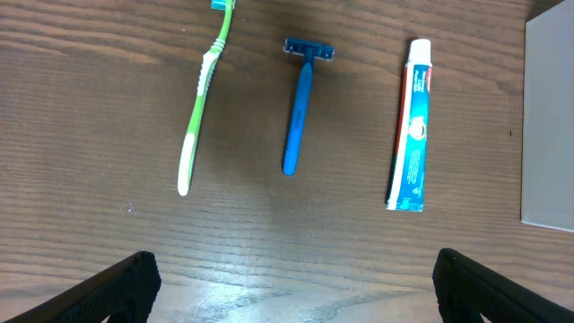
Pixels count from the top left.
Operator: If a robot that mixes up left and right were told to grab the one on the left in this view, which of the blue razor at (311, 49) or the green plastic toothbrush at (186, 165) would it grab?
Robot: The blue razor.
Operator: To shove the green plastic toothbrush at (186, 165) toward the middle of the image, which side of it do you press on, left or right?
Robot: Left.
